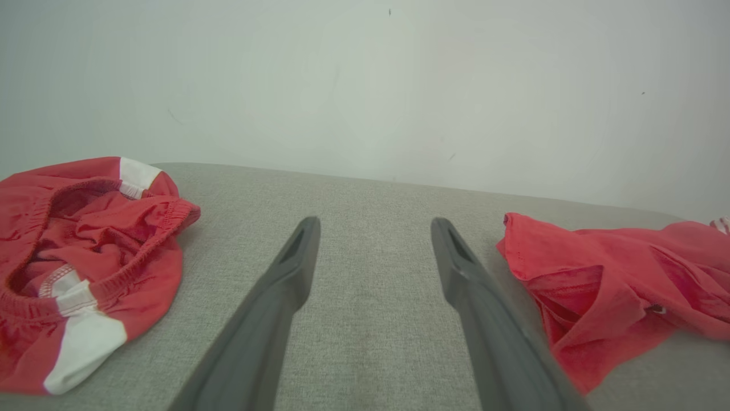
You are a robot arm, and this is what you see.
measured depth of the point at <668, 123> (centimetres) = 59.5
3D distance between the point at <240, 343> and the point at <668, 123> (centimetres) = 93.7
the point at <145, 384> distance to camera (centimetres) = 15.3
more distant of the point at <129, 365> / the point at <570, 309> = point at <570, 309>
nearer the camera, the point at <399, 238> or the point at <240, 343> = point at <240, 343>
measured depth of the point at <453, 162> (centimetres) = 61.7
the point at <145, 384> → the point at <399, 238> length (centimetres) = 22.8
real distance the point at <129, 365> to the point at <570, 309> (centimetres) = 30.3
